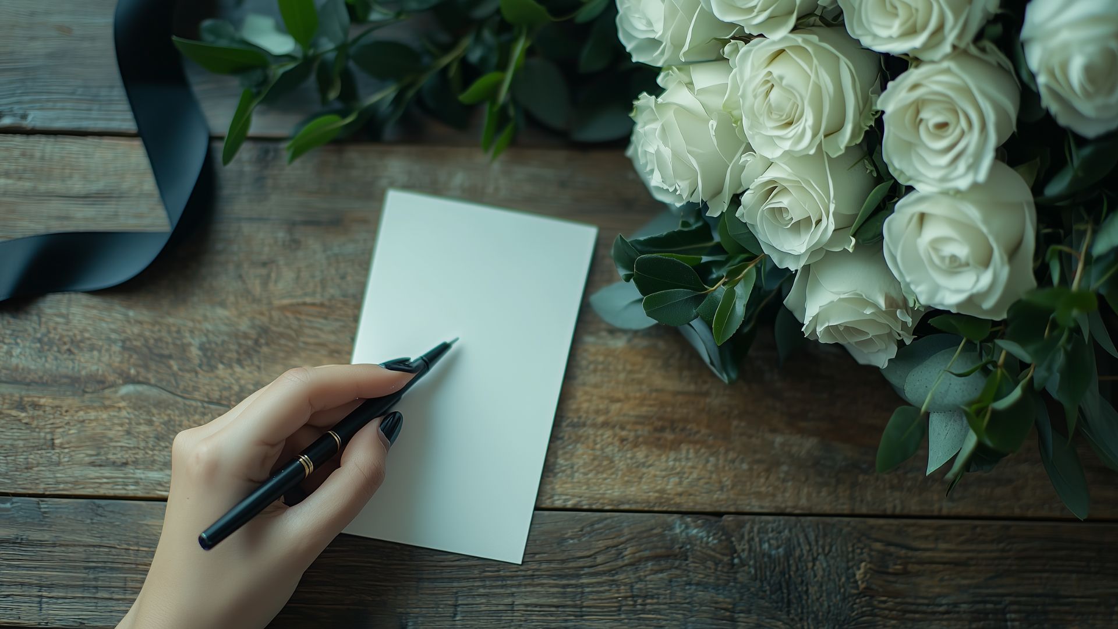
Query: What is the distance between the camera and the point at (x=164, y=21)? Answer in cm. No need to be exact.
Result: 51 cm
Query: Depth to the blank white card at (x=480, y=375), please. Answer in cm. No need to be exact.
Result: 47 cm
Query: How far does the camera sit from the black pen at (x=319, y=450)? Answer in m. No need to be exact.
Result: 0.42 m
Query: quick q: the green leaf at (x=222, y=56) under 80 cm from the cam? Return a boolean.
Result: true
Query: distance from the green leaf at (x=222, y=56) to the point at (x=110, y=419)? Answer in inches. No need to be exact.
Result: 8 in
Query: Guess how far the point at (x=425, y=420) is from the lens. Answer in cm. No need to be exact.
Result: 47 cm
